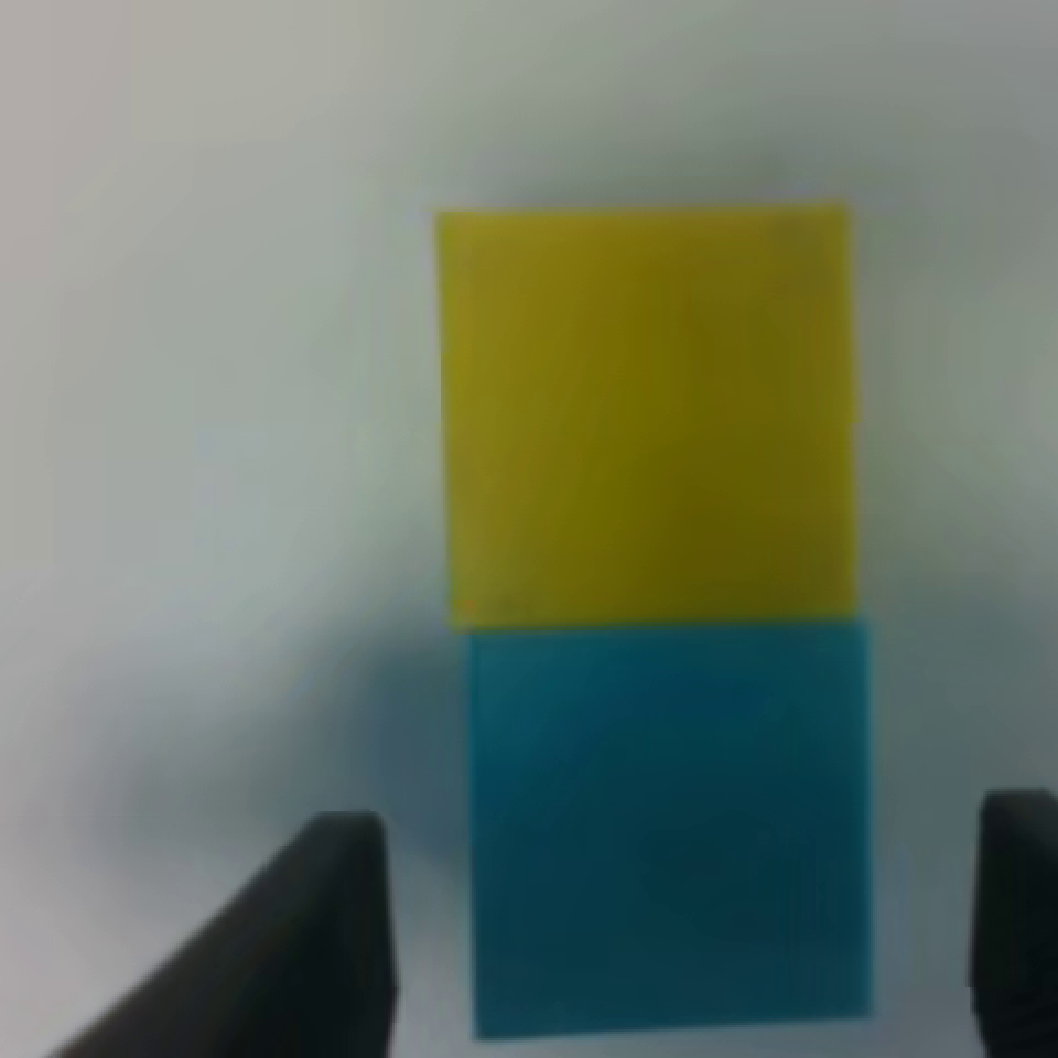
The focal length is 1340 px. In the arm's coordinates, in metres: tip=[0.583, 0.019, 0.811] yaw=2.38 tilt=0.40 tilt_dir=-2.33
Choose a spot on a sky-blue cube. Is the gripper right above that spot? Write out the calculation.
Sky-blue cube: at (671, 821)
Going straight down, the gripper lands at: (646, 849)
Gap right in the image ≈ 0.003 m
Gap up in the image ≈ 0.003 m
Image right, in the arm's axes = (cos(yaw), sin(yaw)) = (cos(2.38), sin(2.38)) = (-0.724, 0.690)
Image up, in the arm's axes = (-sin(yaw), cos(yaw)) = (-0.690, -0.724)
Move = gap right · image right + gap up · image up = 0.003 · (-0.724, 0.690) + 0.003 · (-0.690, -0.724) = (-0.004, 0.000) m
New position = tip + move = (0.583, 0.019) + (-0.004, 0.000) = (0.579, 0.019) m
Distance to move = √((-0.004)² + 0.000²) = 0.004 m
Lined up (within 0.02 m)? 0.004 < 0.02, so yes
